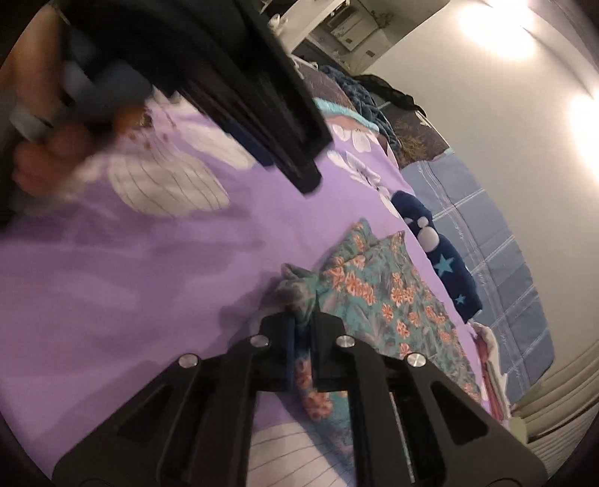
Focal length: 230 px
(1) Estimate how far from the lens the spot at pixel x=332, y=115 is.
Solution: Approximately 60.0 centimetres
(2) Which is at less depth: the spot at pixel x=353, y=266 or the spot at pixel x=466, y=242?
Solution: The spot at pixel x=353, y=266
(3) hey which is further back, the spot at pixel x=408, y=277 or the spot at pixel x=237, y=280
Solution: The spot at pixel x=408, y=277
